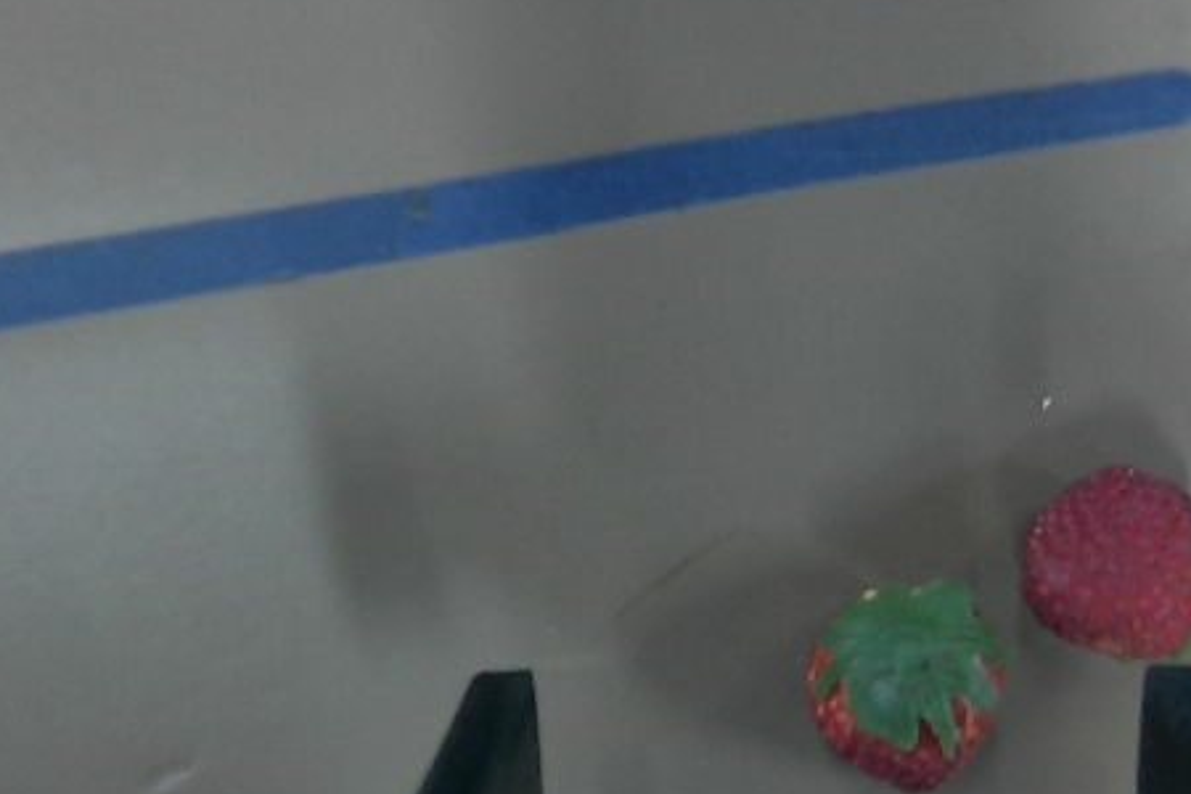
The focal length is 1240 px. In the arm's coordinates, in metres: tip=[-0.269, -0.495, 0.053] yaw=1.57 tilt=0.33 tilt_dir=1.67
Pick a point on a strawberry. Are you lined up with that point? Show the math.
Strawberry: at (903, 676)
Where the gripper would land: (736, 612)
Error right in the image ≈ 0.018 m
Error up in the image ≈ -0.004 m
Image right, in the arm's axes = (cos(yaw), sin(yaw)) = (cos(1.57), sin(1.57)) = (0.001, 1.000)
Image up, in the arm's axes = (-sin(yaw), cos(yaw)) = (-1.000, 0.001)
Move = error right · image right + error up · image up = 0.018 · (0.001, 1.000) + (-0.004) · (-1.000, 0.001) = (0.004, 0.018) m
New position = tip + move = (-0.269, -0.495) + (0.004, 0.018) = (-0.265, -0.477) m
Length of the move = √(0.004² + 0.018²) = 0.018 m
Lined up (within 0.02 m)? 0.018 < 0.02, so yes
